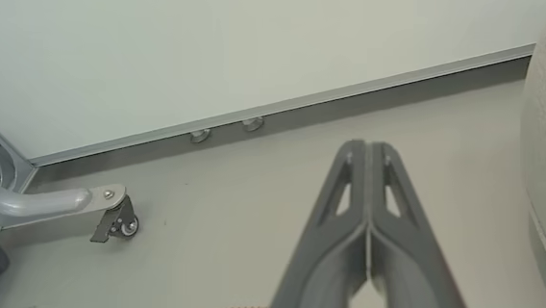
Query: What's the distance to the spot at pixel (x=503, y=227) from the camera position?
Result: 0.548 m
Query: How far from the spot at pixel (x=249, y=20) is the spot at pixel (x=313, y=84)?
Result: 0.141 m
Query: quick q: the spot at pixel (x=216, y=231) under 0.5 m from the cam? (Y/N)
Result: N
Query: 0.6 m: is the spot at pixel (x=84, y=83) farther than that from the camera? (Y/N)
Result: Y
